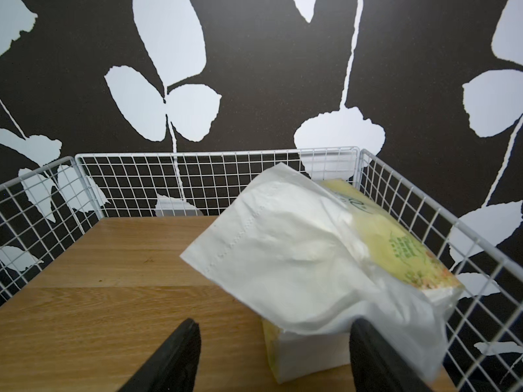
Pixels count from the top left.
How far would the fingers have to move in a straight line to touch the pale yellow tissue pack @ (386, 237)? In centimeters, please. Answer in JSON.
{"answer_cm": 7.3}
